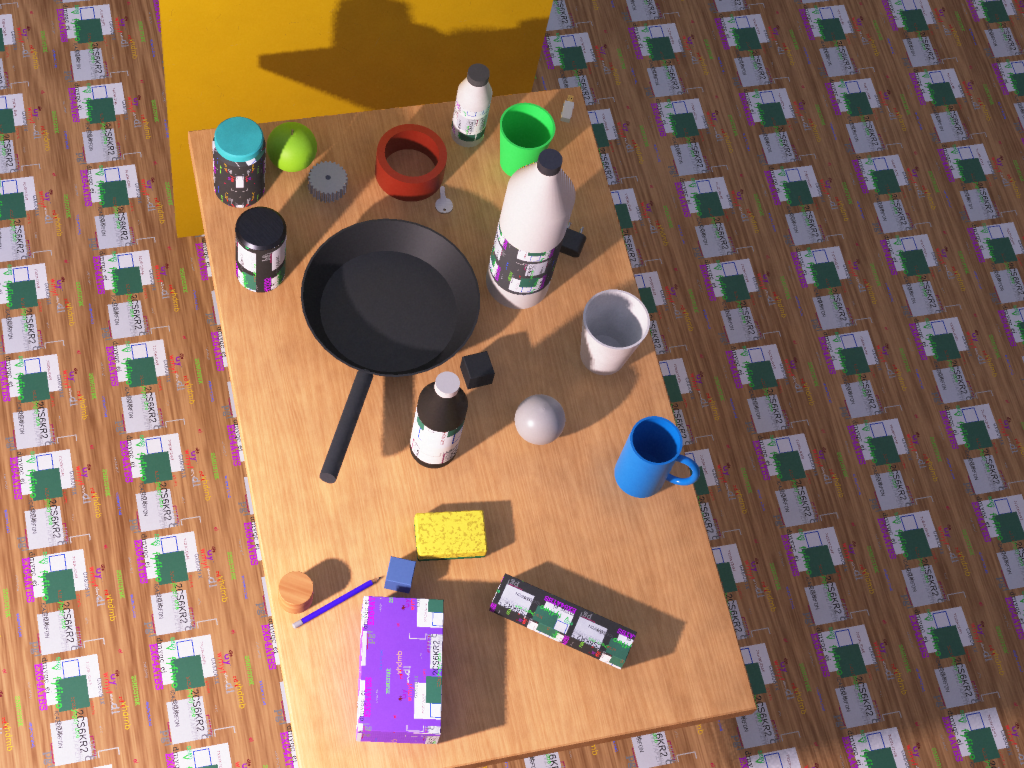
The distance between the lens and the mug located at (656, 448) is 2.4m.
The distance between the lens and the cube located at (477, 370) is 2.4m.
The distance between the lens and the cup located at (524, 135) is 2.6m.
